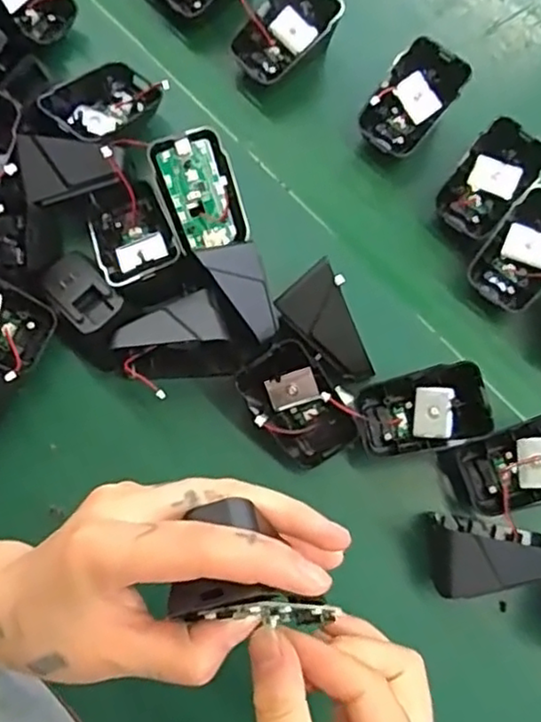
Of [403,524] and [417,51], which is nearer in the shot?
[403,524]

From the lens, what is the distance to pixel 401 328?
1.398 feet

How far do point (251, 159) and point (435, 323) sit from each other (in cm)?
16.0

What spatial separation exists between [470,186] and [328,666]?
30.5cm

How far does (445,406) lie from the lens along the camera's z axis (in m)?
0.370

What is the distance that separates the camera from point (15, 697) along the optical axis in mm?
315

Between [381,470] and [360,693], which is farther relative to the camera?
[381,470]

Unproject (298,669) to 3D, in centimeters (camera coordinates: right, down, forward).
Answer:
(1.0, 11.5, 24.0)

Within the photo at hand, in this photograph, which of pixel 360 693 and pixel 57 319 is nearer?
pixel 360 693

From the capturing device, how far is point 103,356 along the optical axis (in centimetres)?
39.1

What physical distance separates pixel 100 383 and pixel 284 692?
0.704 ft

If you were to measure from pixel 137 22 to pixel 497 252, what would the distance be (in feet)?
0.961

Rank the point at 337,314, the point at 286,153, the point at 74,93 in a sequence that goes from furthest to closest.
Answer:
the point at 286,153 → the point at 74,93 → the point at 337,314

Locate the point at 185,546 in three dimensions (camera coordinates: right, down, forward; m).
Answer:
(-0.029, 0.062, 0.220)

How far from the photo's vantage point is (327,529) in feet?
0.846

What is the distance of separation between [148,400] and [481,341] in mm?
211

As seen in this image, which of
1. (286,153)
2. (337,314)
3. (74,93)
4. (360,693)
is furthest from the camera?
(286,153)

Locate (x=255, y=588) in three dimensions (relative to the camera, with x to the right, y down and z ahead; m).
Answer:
(-0.005, 0.076, 0.218)

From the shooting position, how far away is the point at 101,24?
458 millimetres

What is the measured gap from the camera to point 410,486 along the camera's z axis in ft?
1.274

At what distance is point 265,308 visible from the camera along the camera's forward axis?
0.370 m

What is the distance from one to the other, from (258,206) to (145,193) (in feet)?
0.251

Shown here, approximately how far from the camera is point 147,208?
40.0 centimetres
